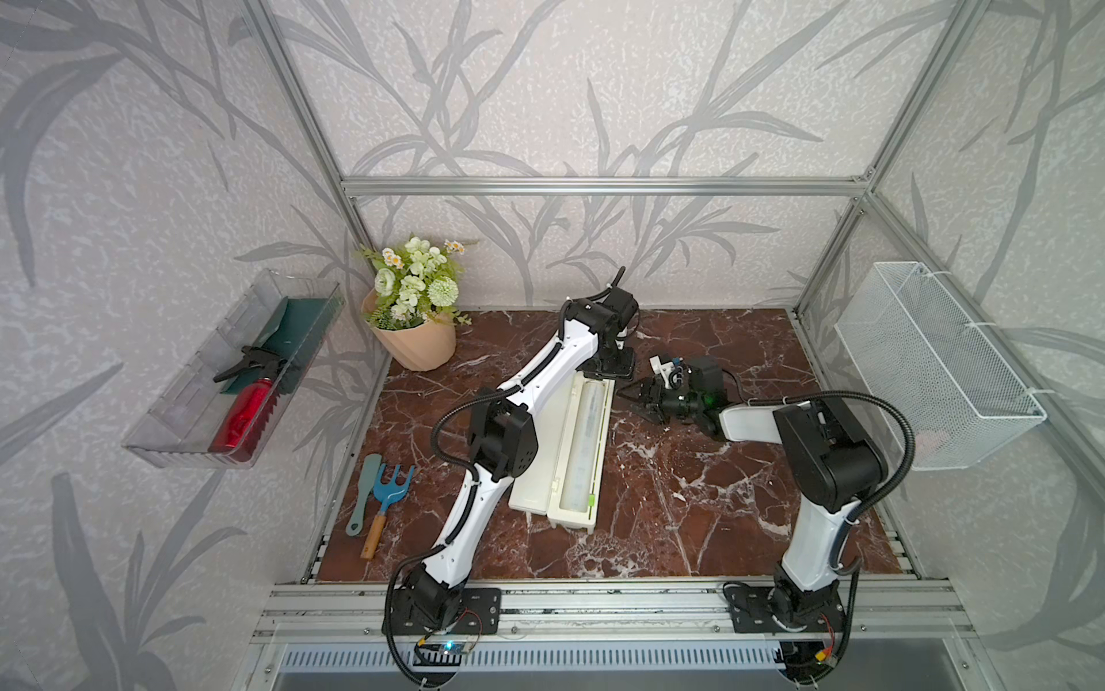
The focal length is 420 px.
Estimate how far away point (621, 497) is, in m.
0.89
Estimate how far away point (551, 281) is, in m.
1.20
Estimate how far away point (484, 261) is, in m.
1.15
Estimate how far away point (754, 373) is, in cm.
109.3
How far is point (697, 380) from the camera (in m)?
0.81
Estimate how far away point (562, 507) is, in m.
0.81
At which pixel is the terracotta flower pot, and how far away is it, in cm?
(435, 341), 96.5 cm
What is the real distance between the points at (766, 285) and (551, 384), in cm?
85.9
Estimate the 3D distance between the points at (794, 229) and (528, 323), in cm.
74.4
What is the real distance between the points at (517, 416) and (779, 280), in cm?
94.9
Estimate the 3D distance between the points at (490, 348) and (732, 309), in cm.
70.7
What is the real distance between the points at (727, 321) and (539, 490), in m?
0.73
